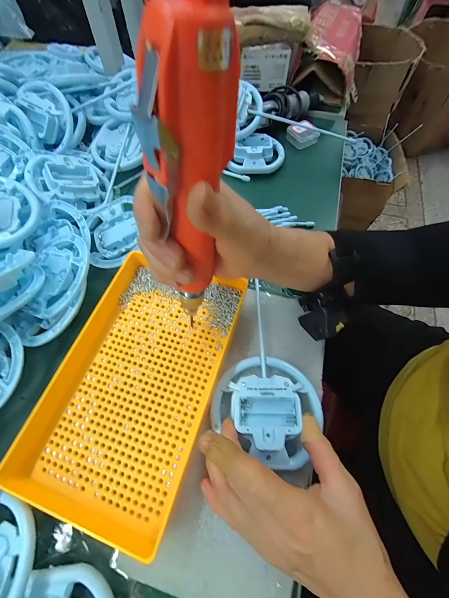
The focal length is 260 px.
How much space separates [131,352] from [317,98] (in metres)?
0.57

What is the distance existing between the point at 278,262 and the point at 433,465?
0.29 meters

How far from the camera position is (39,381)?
0.956ft

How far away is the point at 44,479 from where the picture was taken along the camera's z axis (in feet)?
0.75

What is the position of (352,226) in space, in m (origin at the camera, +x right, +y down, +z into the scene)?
(0.646, -0.365, 1.302)

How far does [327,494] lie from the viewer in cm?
19.1

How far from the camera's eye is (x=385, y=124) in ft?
4.77

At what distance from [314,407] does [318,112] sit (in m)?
0.55

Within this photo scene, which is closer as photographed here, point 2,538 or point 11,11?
point 2,538

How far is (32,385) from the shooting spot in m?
0.29

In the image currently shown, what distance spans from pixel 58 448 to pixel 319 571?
0.23 meters

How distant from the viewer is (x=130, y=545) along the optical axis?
0.616ft

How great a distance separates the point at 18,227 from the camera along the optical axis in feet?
1.00

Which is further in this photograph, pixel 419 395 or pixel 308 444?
pixel 419 395

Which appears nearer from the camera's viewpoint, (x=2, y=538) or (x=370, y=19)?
(x=2, y=538)

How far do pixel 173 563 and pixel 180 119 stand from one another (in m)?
0.31

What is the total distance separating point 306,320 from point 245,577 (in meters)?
0.22

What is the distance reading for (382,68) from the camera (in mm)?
1229

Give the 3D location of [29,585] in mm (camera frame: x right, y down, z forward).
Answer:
(-148, 218, 196)

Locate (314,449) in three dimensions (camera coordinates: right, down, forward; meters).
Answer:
(0.075, 0.124, 0.213)

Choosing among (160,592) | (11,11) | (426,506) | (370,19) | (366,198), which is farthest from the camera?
(370,19)

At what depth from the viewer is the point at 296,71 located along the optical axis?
1.680 feet

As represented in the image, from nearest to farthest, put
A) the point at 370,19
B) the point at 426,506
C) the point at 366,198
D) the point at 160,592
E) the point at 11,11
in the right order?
the point at 160,592 < the point at 426,506 < the point at 11,11 < the point at 366,198 < the point at 370,19
